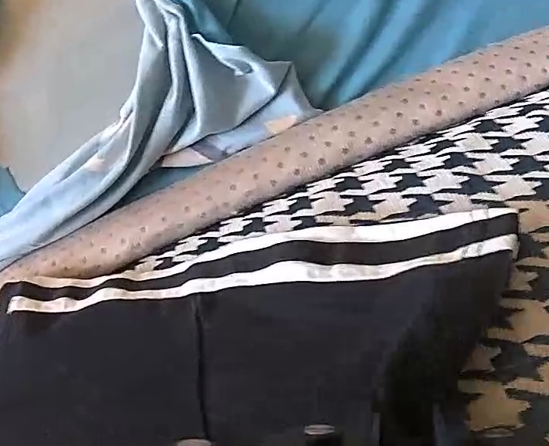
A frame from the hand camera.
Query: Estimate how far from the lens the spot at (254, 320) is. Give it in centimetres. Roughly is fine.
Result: 21
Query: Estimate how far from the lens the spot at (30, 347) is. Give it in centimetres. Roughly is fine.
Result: 25
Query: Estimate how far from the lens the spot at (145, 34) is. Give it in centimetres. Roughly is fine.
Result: 29
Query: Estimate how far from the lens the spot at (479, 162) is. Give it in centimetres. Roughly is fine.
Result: 24
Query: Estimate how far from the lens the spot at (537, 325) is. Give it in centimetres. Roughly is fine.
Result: 17
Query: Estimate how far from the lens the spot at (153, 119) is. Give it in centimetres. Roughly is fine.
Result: 30
